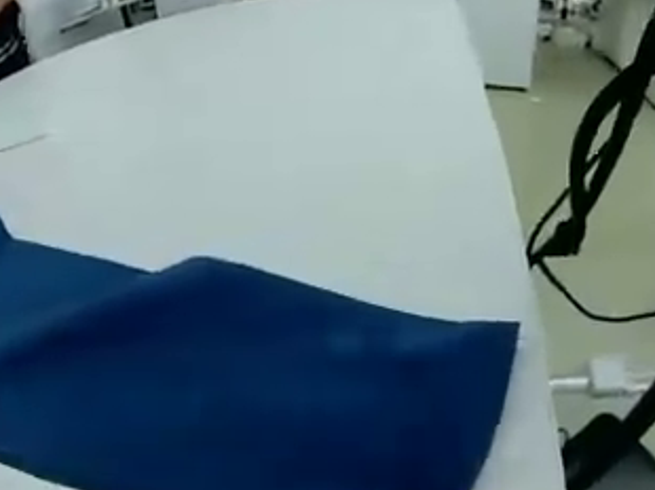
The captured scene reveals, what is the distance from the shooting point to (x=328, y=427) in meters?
0.14

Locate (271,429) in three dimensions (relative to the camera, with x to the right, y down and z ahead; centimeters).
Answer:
(-2.0, 6.1, 14.0)

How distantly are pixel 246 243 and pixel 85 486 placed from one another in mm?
133

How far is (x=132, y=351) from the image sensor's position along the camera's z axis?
0.567 feet

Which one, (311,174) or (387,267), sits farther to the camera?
(311,174)

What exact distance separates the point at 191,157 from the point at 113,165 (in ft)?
0.25

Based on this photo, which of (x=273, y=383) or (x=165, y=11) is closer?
(x=273, y=383)

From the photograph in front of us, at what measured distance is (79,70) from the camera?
66.5 cm

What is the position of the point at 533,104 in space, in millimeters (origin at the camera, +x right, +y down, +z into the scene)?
(1026, -754, 2061)

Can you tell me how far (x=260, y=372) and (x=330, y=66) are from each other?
12.89 inches

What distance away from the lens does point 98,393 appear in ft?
0.52

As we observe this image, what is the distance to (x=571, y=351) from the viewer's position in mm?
998

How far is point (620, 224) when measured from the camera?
132.1cm

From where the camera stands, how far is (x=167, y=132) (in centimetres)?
34.4

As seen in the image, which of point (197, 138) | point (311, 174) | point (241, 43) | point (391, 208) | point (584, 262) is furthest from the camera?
point (584, 262)

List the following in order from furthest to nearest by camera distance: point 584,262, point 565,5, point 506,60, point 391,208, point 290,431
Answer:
point 565,5
point 506,60
point 584,262
point 391,208
point 290,431

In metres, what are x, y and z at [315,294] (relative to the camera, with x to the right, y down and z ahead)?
(-0.005, 0.020, 0.180)

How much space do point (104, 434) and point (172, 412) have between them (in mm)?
31

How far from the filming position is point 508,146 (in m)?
1.76

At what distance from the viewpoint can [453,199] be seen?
0.22 m

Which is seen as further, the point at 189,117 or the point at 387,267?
the point at 189,117

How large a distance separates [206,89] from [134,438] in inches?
13.66

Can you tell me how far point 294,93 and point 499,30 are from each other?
2031 mm
